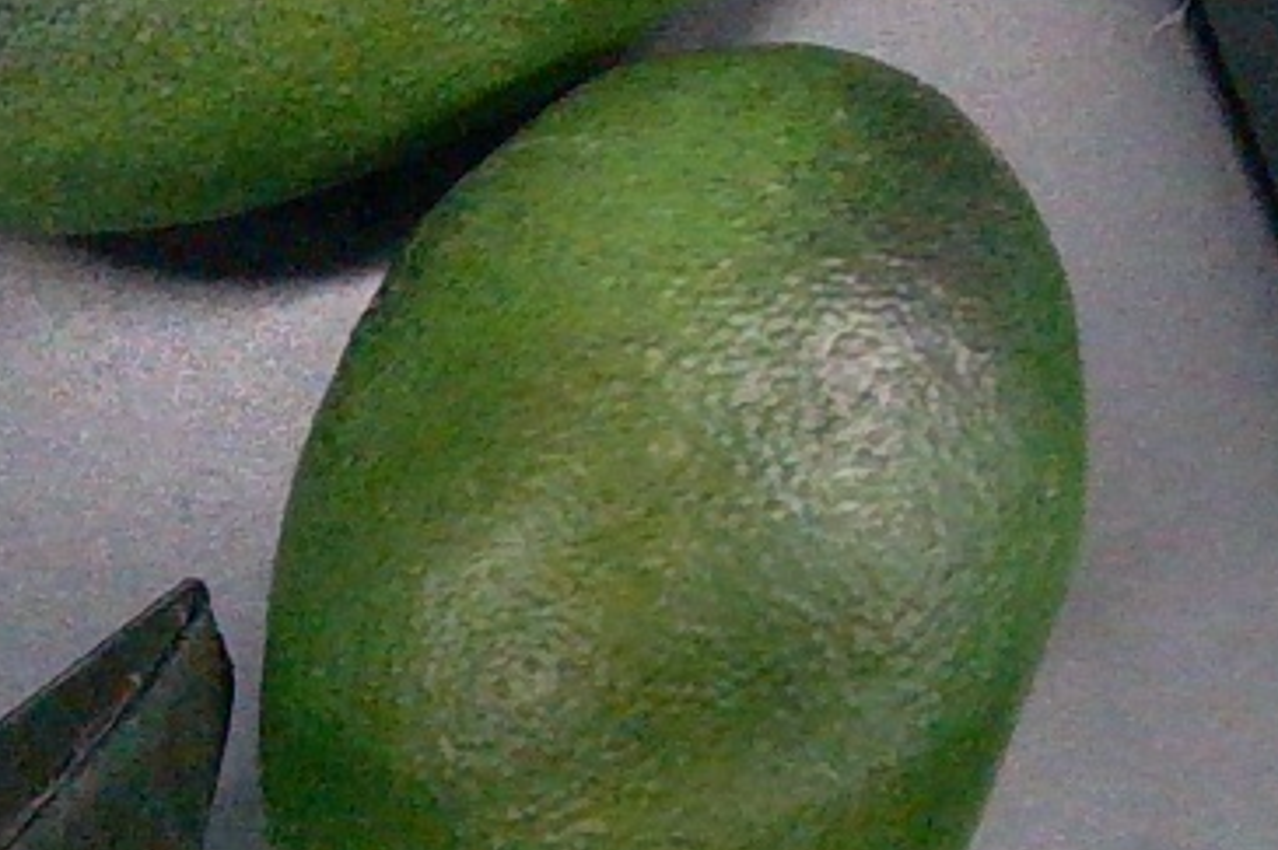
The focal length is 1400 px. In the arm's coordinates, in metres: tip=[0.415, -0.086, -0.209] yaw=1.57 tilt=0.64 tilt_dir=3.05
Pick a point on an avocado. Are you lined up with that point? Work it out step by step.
Avocado: at (677, 610)
Going straight down, the gripper lands at: (771, 620)
Offset right in the picture ≈ -0.008 m
Offset up in the picture ≈ 0.002 m
Picture right, in the arm's axes = (cos(yaw), sin(yaw)) = (cos(1.57), sin(1.57)) = (0.001, 1.000)
Picture up, in the arm's axes = (-sin(yaw), cos(yaw)) = (-1.000, 0.001)
Move = offset right * picture right + offset up * picture up = -0.008 * (0.001, 1.000) + 0.002 * (-1.000, 0.001) = (-0.002, -0.008) m
Goal = tip + move = (0.415, -0.086) + (-0.002, -0.008) = (0.413, -0.094) m
Distance to move = sqrt((-0.002)^2 + (-0.008)^2) = 0.008 m
Lined up (within 0.02 m)? 0.008 < 0.02, so yes
